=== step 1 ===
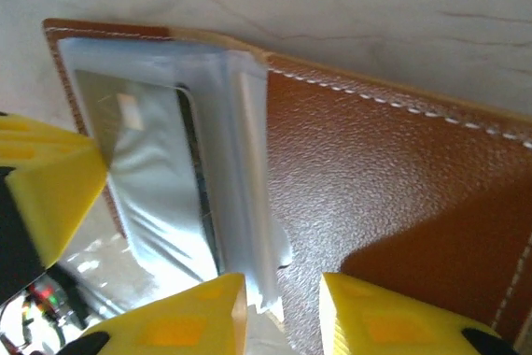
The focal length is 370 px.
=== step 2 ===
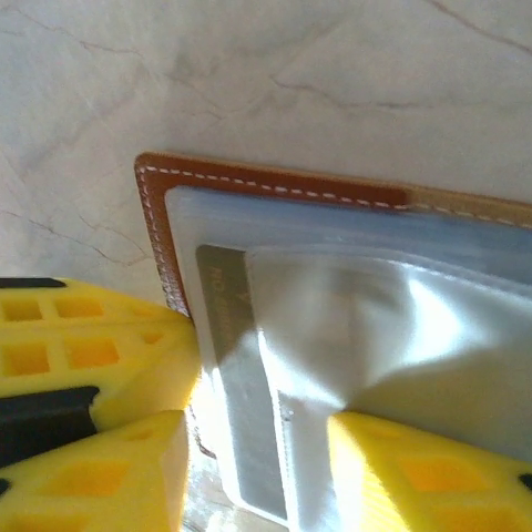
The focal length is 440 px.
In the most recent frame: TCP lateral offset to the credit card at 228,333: left: 0.7 cm
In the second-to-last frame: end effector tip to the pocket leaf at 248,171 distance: 3.2 cm
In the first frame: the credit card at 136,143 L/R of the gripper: left
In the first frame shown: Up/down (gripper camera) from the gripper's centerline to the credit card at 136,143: up
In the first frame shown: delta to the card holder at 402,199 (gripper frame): right: 2.4 cm, up: 3.1 cm, back: 0.4 cm
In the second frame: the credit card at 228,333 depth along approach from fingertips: 1.6 cm
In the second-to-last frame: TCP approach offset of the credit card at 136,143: 3.9 cm
